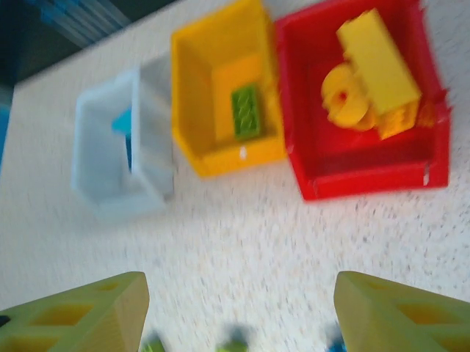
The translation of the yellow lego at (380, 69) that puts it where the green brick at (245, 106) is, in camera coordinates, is 11.0 cm left, 0.6 cm down and 10.5 cm forward.
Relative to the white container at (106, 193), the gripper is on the right.
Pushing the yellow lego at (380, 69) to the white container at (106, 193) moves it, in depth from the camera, farther
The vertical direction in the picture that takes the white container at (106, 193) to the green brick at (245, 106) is up.
